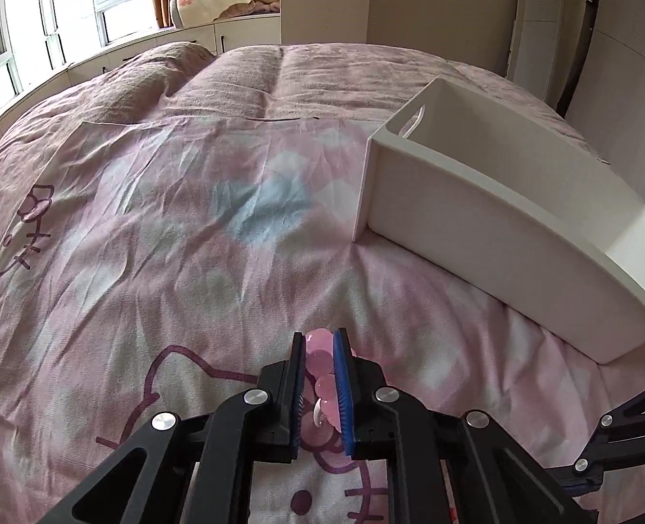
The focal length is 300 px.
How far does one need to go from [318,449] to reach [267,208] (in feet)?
0.609

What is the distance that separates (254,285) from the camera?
0.198 meters

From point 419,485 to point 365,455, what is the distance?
2.3cm

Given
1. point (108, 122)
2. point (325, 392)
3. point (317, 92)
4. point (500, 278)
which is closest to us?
point (325, 392)

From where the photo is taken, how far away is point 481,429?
0.199 feet

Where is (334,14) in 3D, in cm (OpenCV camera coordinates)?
(5.9, -106.7, 94.5)

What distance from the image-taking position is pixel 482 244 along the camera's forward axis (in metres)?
0.186

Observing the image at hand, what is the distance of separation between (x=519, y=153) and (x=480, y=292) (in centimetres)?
16.6

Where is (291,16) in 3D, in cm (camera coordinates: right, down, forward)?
(-12.4, -105.3, 94.0)

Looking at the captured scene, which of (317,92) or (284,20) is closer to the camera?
(317,92)

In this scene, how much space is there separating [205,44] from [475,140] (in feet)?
5.379

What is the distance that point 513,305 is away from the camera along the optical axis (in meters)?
0.211

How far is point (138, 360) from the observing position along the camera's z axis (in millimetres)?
148

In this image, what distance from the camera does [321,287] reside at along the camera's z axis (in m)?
0.204

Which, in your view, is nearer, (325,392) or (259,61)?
(325,392)

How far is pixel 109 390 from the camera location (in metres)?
0.130

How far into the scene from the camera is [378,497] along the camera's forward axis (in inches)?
5.10

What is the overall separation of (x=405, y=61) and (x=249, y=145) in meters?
0.531

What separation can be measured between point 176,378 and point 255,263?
0.097 m

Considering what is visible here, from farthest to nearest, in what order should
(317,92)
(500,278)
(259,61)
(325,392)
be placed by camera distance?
1. (259,61)
2. (317,92)
3. (500,278)
4. (325,392)

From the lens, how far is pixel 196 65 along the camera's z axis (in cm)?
54.5

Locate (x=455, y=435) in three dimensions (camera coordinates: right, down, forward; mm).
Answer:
(38, 49, 67)

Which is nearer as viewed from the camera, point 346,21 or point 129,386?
point 129,386
